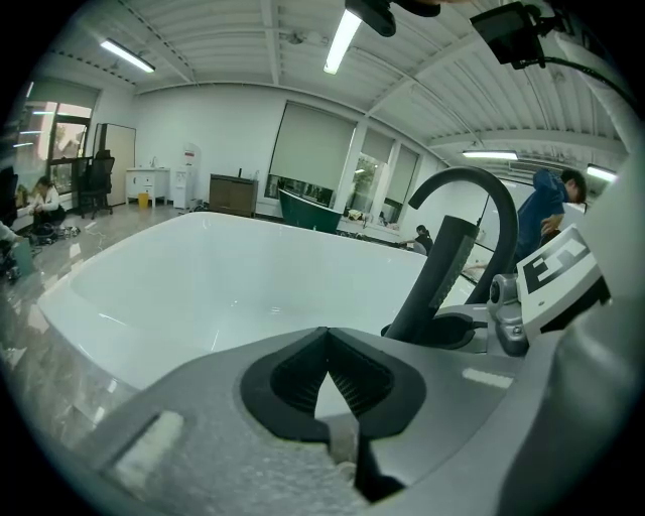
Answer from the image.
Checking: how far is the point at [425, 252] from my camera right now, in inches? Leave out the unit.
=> 116.7
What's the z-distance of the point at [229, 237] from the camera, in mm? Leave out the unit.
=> 621
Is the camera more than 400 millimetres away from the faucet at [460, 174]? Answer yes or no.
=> No.
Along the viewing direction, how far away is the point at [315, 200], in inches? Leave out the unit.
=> 127.0
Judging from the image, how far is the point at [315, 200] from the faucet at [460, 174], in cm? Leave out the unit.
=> 327.7
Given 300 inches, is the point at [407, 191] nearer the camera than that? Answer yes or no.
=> Yes.
